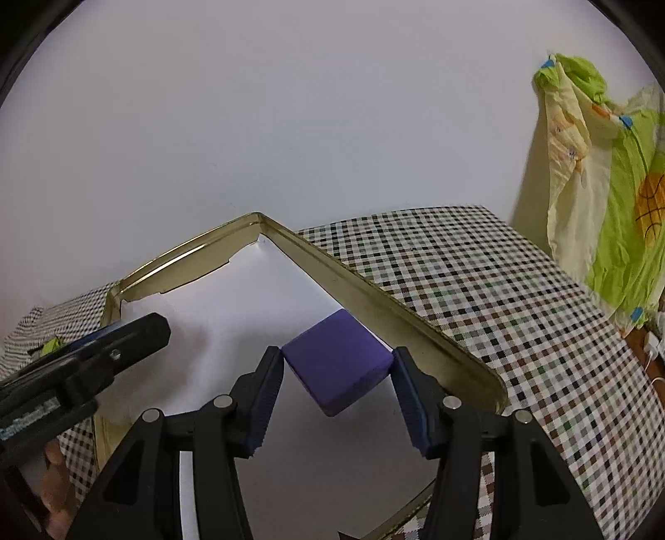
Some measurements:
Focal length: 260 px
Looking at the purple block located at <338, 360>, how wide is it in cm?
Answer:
3.8
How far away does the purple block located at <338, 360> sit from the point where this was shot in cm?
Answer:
10.6
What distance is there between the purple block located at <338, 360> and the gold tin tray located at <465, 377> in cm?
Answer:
6.5
